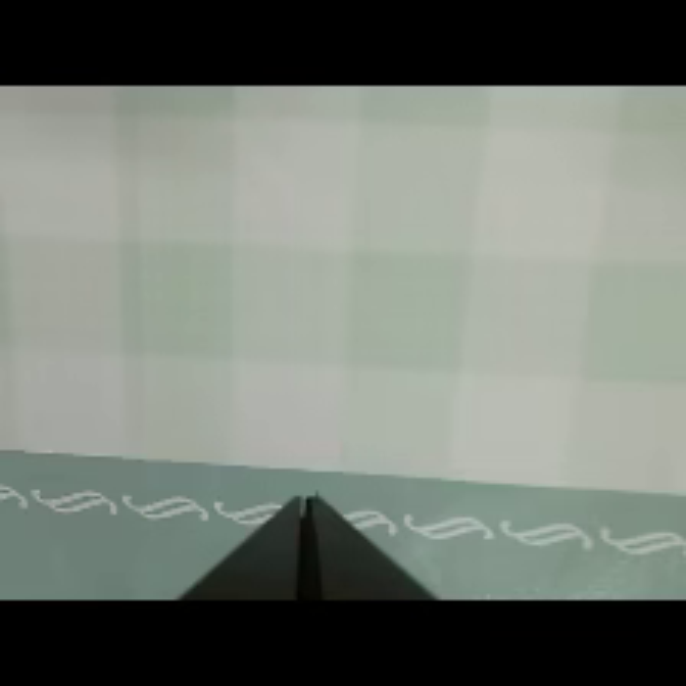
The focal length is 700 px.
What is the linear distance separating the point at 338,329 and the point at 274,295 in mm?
26

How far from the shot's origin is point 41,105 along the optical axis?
0.242 meters

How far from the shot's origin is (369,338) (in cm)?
25.5

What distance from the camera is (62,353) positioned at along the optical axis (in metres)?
0.265

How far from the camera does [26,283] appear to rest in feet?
0.848

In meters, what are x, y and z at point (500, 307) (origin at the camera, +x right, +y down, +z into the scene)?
(0.072, -0.026, 0.248)

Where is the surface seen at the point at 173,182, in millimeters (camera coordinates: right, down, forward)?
(-44, -70, 245)

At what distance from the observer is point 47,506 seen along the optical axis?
28.2cm

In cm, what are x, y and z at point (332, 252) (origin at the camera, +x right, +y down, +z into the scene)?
(1.2, -4.5, 24.8)

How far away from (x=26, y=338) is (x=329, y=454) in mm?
122

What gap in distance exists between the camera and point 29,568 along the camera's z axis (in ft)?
0.952

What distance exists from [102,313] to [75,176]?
4.9cm

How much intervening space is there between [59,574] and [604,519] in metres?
0.217

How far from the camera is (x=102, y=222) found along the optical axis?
0.823ft

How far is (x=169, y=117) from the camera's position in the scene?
0.787 feet

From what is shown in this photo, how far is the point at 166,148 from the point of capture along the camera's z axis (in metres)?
0.243

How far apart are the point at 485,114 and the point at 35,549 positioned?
0.238m

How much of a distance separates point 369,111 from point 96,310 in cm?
12.0
